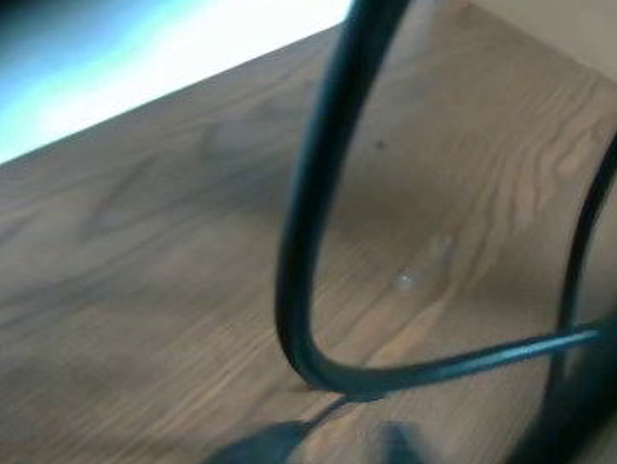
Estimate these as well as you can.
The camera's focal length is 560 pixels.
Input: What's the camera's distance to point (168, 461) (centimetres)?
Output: 33.0 cm
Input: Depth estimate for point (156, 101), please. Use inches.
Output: 22.0 in
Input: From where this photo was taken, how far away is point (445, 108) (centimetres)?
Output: 65.2 cm
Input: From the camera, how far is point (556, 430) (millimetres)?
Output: 389 mm
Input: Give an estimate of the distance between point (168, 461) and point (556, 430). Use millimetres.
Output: 271 mm
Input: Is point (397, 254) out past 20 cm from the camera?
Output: Yes
